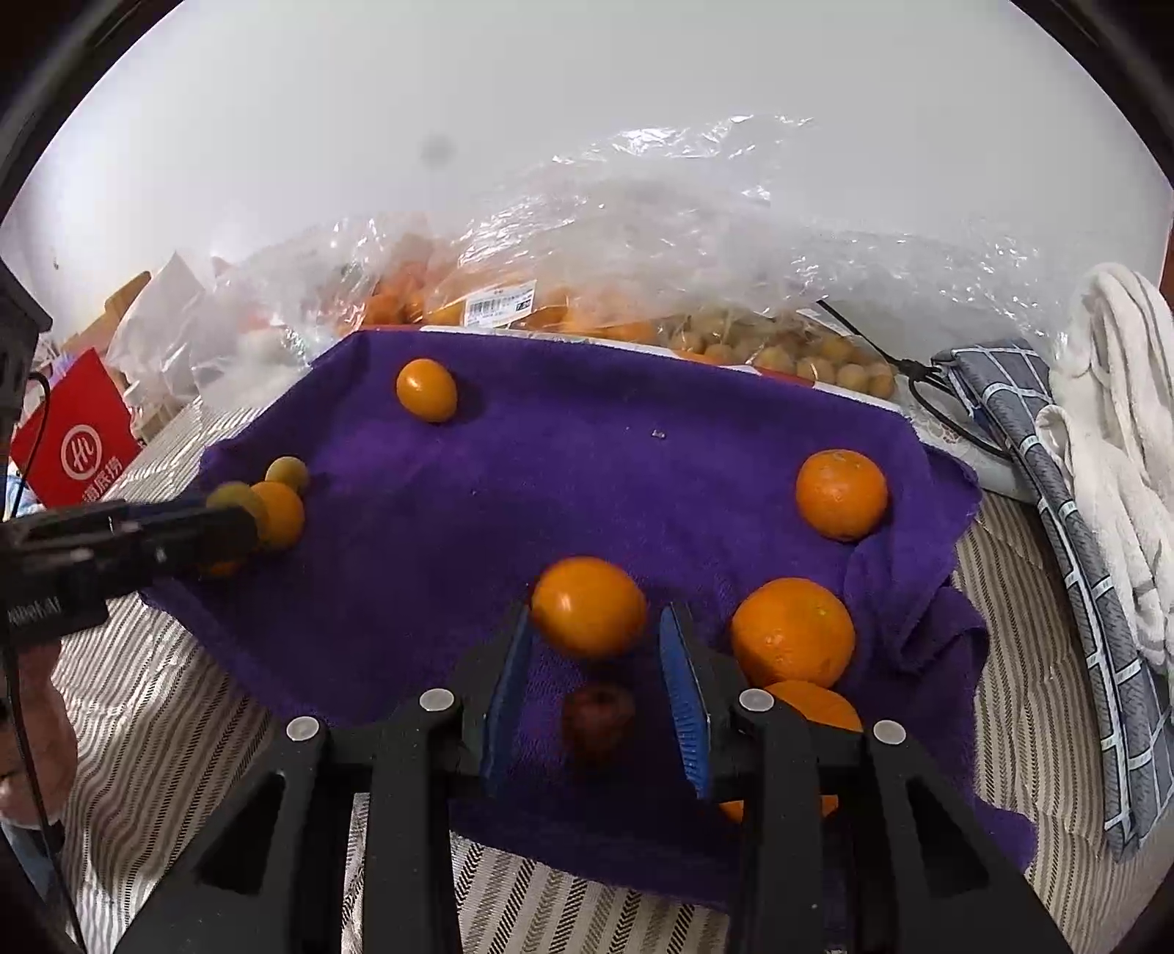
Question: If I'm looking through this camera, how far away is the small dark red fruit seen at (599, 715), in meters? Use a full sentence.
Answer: In camera coordinates, the small dark red fruit seen at (599, 715) has a depth of 0.110 m.

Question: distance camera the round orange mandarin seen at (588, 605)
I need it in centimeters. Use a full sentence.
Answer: The round orange mandarin seen at (588, 605) is at a depth of 11.1 cm.

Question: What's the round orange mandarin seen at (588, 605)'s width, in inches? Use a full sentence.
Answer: Width-wise, the round orange mandarin seen at (588, 605) comes in at 1.1 in.

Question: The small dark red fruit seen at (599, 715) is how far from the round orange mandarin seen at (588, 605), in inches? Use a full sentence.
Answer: From the round orange mandarin seen at (588, 605) to the small dark red fruit seen at (599, 715) it is 1.2 in.

